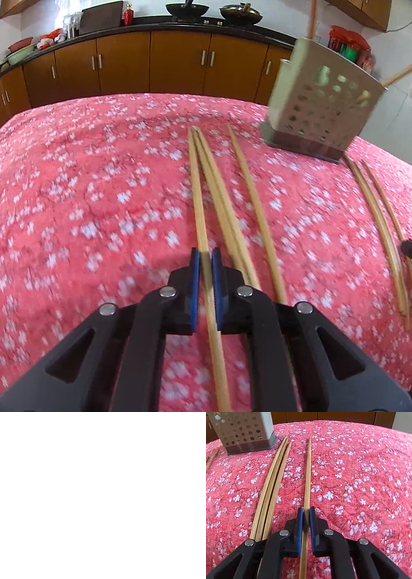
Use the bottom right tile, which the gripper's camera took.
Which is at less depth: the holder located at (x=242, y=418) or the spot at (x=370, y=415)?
holder located at (x=242, y=418)

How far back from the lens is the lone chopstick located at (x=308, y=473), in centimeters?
16.6

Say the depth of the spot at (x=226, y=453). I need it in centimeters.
22.2

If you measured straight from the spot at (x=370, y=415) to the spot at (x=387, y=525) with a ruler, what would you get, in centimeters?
159.2

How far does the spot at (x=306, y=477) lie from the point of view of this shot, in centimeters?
16.3

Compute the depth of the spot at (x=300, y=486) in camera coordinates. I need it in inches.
6.2

